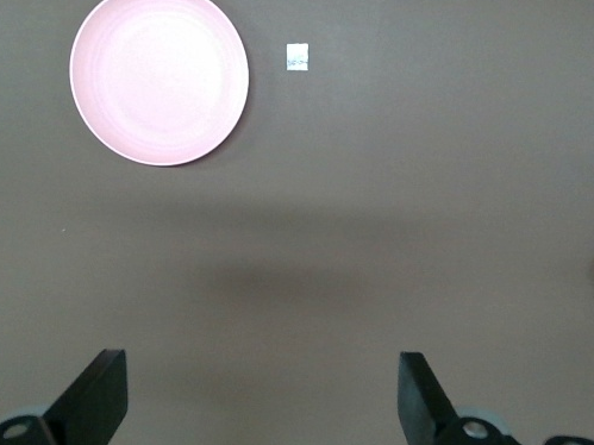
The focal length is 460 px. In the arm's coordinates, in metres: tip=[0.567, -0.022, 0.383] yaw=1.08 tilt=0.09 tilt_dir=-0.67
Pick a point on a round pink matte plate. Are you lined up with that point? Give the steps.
Round pink matte plate: at (158, 62)
Spot straight below the gripper: (289, 182)
Error right in the image: about -0.146 m
Error up in the image: about 0.143 m
Image right, in the arm's axes = (cos(yaw), sin(yaw)) = (cos(1.08), sin(1.08)) = (0.471, 0.882)
Image up, in the arm's axes = (-sin(yaw), cos(yaw)) = (-0.882, 0.471)
Move = error right * image right + error up * image up = -0.146 * (0.471, 0.882) + 0.143 * (-0.882, 0.471) = (-0.195, -0.061) m
New position = tip + move = (0.567, -0.022) + (-0.195, -0.061) = (0.372, -0.083) m
Length of the move = sqrt((-0.195)^2 + (-0.061)^2) = 0.204 m
Lined up (within 0.02 m)? 0.204 >= 0.02, so no
